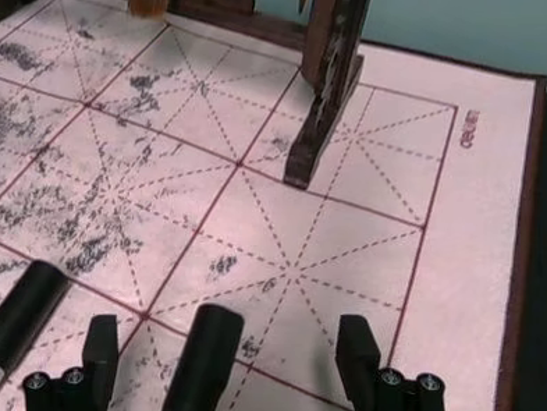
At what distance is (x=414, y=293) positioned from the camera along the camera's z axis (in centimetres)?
25.8

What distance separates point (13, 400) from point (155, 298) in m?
0.070

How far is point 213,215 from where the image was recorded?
27.7 centimetres

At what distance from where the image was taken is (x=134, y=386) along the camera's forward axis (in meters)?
0.220

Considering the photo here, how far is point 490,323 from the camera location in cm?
25.0

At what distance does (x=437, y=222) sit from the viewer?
285 millimetres

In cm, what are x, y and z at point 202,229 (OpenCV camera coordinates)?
(-3.5, 1.2, 27.1)

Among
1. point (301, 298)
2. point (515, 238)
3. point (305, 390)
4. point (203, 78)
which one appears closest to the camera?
point (305, 390)

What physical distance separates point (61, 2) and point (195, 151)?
0.620 ft

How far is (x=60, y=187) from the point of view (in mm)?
279

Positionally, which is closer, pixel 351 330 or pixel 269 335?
pixel 351 330

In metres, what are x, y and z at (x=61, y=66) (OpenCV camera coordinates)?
(-0.139, -0.091, 0.341)

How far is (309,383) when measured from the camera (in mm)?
228

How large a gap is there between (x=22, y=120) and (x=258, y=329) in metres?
0.186

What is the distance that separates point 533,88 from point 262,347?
243 mm

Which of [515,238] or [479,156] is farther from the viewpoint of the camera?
[479,156]

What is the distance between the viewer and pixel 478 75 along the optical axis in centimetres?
36.2
